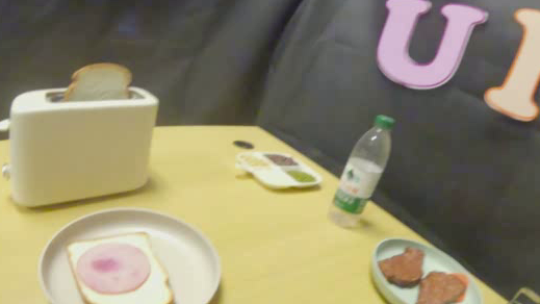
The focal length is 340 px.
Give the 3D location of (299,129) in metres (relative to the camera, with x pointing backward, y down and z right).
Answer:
(-1.064, -0.082, 0.087)

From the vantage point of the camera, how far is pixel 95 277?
11.82 inches

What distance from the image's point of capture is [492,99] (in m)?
0.624

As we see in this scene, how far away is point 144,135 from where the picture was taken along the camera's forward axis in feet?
1.600

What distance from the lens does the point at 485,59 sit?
0.636 m

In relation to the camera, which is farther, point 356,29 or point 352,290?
point 356,29

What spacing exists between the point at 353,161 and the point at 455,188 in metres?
0.307

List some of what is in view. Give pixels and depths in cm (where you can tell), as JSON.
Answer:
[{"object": "white toaster", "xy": [79, 146], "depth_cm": 42.1}, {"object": "small white tray", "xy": [277, 169], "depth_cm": 72.5}, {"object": "beige plate", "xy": [183, 247], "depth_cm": 41.2}, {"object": "plastic water bottle", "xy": [362, 172]}]

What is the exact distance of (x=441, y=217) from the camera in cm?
71.2

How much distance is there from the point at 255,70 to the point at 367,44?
1.214 feet

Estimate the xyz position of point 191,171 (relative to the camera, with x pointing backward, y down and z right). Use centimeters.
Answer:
(-66.1, 3.7, -15.3)

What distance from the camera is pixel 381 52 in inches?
33.54

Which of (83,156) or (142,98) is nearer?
(83,156)

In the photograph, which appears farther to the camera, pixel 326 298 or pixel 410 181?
pixel 410 181

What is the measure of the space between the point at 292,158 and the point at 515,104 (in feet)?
1.714

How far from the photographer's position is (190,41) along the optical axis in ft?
3.188

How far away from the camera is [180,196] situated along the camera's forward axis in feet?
1.853

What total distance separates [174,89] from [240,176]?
49.7 cm
